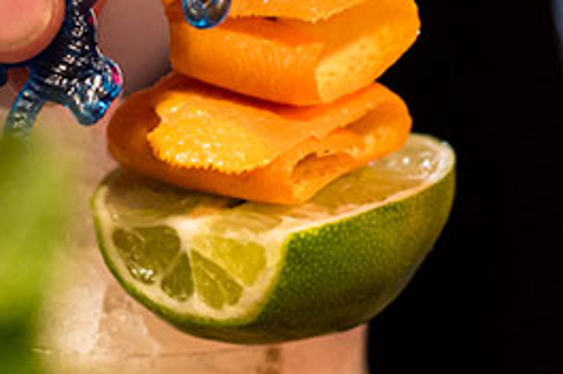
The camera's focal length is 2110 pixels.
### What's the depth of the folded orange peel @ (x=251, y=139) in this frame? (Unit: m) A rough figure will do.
0.35 meters

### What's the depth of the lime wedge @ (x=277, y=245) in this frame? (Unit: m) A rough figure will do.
0.36 meters

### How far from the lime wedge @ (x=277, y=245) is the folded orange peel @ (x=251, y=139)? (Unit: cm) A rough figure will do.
2 centimeters

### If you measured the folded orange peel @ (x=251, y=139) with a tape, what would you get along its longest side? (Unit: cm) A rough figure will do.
5 centimeters

